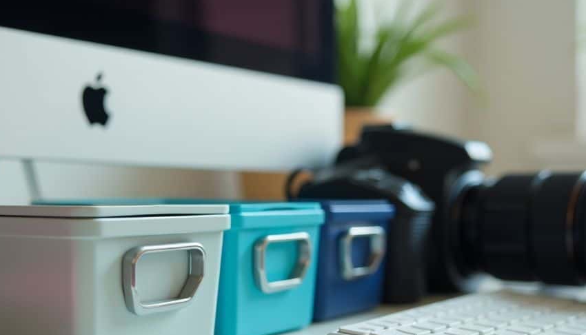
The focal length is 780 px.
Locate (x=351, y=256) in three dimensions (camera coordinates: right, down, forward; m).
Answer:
(0.05, 0.08, 0.68)

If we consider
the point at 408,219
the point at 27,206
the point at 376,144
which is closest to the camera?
the point at 27,206

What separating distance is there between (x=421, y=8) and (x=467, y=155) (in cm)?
89

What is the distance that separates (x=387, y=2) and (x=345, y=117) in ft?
1.47

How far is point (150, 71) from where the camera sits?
2.29ft

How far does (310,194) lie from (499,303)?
0.21 metres

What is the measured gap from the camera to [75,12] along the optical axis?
643 millimetres

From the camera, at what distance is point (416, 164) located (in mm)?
844

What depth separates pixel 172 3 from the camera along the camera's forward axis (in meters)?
0.74

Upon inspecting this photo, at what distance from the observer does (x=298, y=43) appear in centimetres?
93

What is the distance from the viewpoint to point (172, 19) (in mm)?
743

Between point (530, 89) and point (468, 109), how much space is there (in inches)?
5.9

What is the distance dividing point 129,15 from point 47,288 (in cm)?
34

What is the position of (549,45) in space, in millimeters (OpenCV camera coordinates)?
(563, -267, 1719)

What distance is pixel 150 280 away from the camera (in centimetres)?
45

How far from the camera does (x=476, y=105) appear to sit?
1.82 metres

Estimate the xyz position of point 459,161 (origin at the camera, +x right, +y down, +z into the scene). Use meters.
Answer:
(0.18, -0.01, 0.83)

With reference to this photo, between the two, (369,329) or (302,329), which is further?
(302,329)

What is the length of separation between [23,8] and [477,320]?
1.36ft

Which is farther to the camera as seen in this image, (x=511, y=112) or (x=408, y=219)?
(x=511, y=112)

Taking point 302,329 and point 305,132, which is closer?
point 302,329

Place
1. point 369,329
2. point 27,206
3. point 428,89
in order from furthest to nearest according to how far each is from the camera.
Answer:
point 428,89 → point 369,329 → point 27,206

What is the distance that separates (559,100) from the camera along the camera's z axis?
1.70 meters
